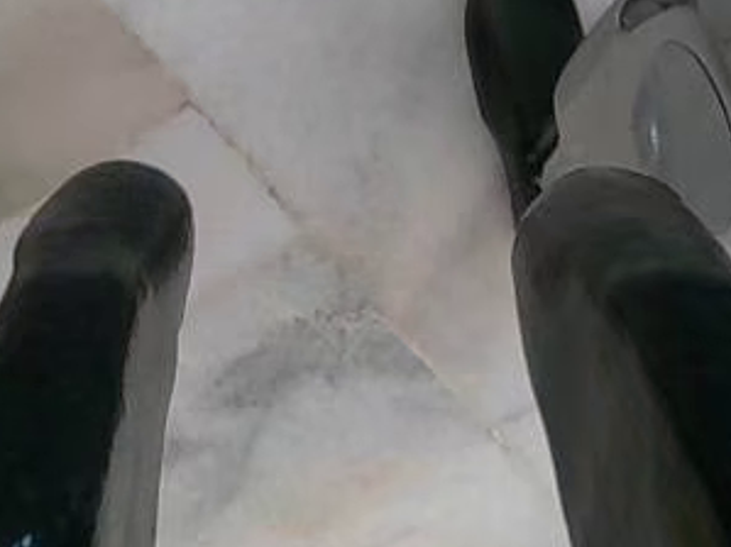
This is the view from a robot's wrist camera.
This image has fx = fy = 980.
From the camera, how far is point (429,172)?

619 mm

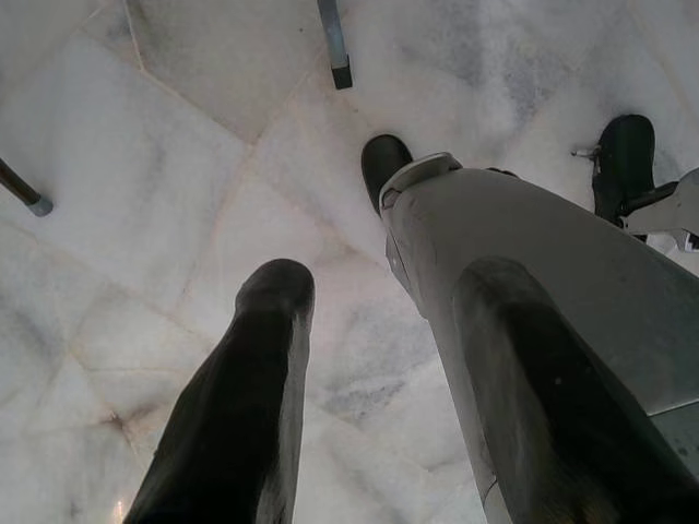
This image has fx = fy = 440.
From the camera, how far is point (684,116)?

558 mm

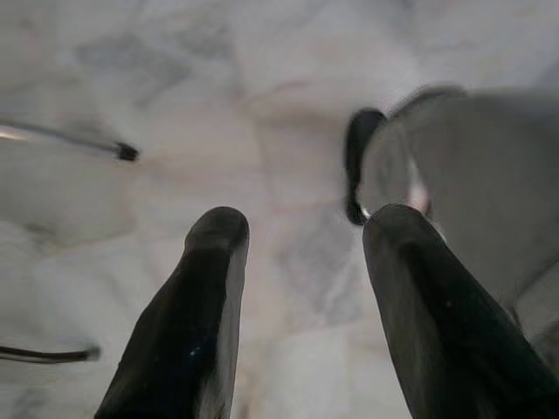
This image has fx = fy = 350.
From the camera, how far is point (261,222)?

619 mm

